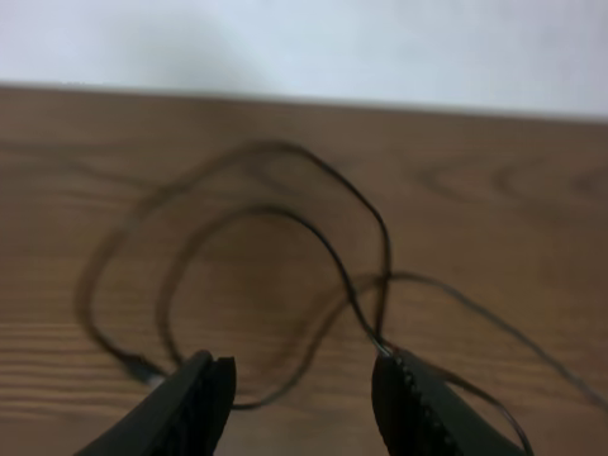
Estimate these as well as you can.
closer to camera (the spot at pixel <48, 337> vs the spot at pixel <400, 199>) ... spot at pixel <48, 337>
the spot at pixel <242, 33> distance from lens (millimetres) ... 414
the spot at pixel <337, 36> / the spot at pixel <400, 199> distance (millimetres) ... 185
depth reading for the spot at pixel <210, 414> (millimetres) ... 91
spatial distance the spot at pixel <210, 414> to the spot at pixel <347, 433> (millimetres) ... 307
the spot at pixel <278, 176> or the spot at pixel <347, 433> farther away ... spot at pixel <278, 176>
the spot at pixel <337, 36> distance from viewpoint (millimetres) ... 419
